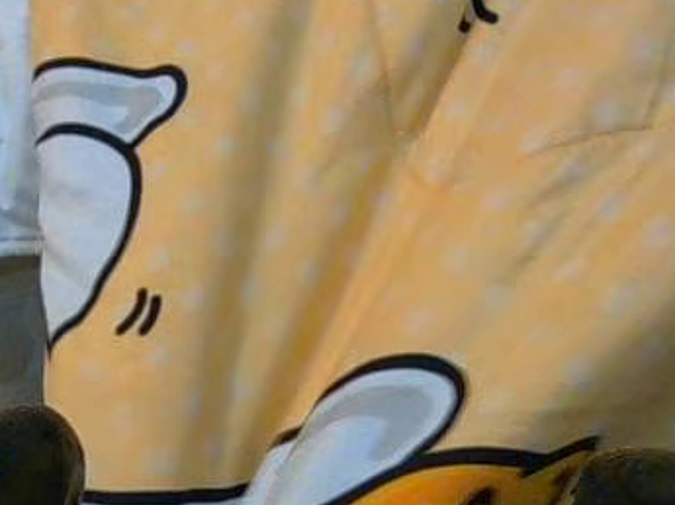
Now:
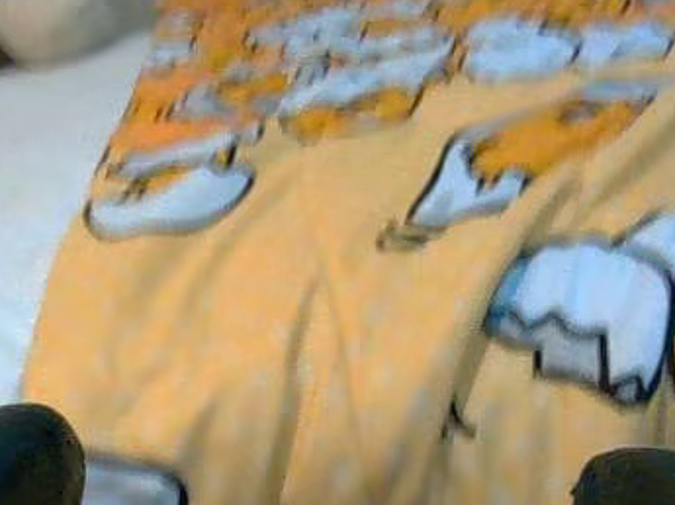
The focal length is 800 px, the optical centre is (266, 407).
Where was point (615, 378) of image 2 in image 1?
out of view
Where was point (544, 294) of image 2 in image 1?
out of view
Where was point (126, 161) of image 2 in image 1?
out of view
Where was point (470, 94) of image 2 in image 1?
out of view
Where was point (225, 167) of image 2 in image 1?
out of view
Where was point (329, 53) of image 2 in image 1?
out of view
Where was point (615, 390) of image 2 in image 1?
out of view
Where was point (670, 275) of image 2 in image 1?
out of view
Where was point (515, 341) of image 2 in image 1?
out of view
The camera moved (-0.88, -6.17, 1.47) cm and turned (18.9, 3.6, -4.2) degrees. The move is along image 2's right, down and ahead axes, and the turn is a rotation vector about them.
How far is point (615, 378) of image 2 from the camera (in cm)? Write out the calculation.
Same point in image 1: out of view, so can't triangulate
Estimated depth ≈ 38.2 cm
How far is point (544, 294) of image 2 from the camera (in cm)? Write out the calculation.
Same point in image 1: out of view, so can't triangulate
Estimated depth ≈ 41.6 cm
